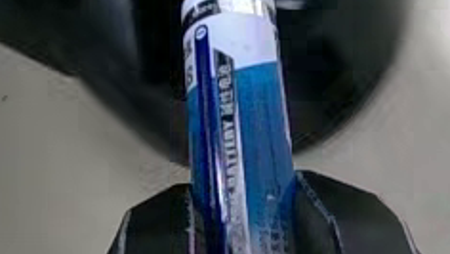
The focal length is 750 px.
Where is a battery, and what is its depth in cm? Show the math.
Position in the image: (237, 144)
Edge pixels: (189, 159), (290, 150)
Size in pixels = √((290 - 189)² + (159 - 150)²) = 101 px
Physical size ≈ 1.3 cm
Distance = focal length · physical size / size in pixels = 750 · 1.3 / 101 = 9.7 cm
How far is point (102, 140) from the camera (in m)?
0.142
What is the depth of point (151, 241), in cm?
8.2
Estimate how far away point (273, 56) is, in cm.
10.5
